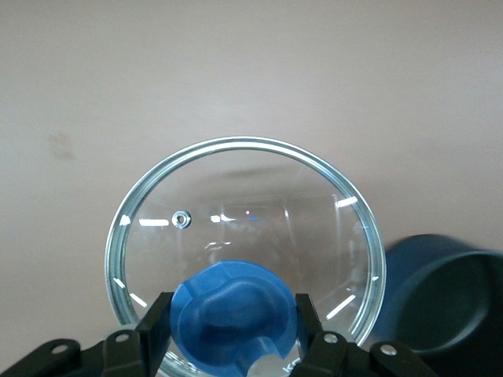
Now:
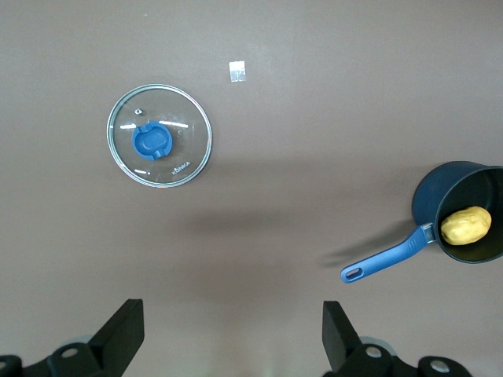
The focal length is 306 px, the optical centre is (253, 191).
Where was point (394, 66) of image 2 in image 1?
[293, 115]
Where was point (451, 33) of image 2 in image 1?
[368, 59]
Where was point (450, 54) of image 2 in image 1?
[374, 88]
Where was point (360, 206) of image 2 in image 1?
hidden
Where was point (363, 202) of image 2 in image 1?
hidden
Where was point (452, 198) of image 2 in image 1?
[426, 296]
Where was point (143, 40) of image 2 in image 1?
out of view
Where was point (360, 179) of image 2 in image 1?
hidden
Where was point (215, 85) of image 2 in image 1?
[35, 175]
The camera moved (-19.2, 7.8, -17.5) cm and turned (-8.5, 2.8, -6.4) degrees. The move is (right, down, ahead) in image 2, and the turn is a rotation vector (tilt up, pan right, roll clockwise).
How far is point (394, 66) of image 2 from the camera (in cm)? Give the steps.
In image 1: (293, 115)
Lens distortion: small
With the camera's turn undone = (293, 115) rotated by (8.5, -2.8, 6.4) degrees = (291, 70)
Disparity in x = 291 - 394 = -103 px
Pixels from centre = 291 - 253 = 38 px
Depth = (focal length × move right - pixels from centre × move ahead) / disparity = (306 × (-19.2) - 38 × (-17.5)) / (-103) = (-5875.2 - (-665)) / (-103) = -5210.2 / (-103) = 50.6 cm
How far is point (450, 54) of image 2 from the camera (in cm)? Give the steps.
In image 1: (374, 88)
Lens distortion: small
With the camera's turn undone = (374, 88) rotated by (8.5, -2.8, 6.4) degrees = (377, 51)
Disparity in x = 377 - 450 = -73 px
Pixels from centre = 377 - 253 = 124 px
Depth = (focal length × move right - pixels from centre × move ahead) / disparity = (306 × (-19.2) - 124 × (-17.5)) / (-73) = (-5875.2 - (-2170)) / (-73) = -3705.2 / (-73) = 50.8 cm
